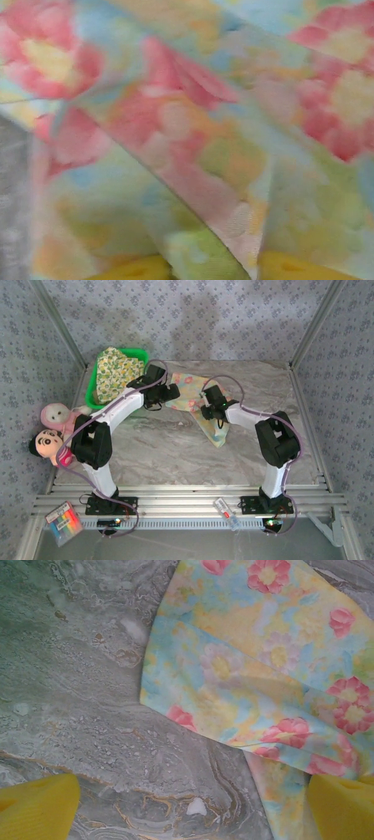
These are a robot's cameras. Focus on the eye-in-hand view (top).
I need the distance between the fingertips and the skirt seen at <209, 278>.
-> 13 mm
